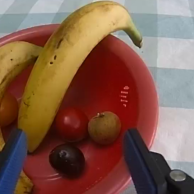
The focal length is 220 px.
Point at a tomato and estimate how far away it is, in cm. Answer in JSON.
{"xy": [72, 124], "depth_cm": 17.6}
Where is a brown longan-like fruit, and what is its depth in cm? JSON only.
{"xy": [104, 128], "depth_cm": 16.6}
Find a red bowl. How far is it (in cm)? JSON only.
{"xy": [131, 76], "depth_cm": 16.8}
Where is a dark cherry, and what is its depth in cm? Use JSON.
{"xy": [67, 160], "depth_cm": 16.0}
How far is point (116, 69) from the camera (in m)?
0.188
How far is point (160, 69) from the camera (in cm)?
22.9
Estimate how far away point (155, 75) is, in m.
0.226
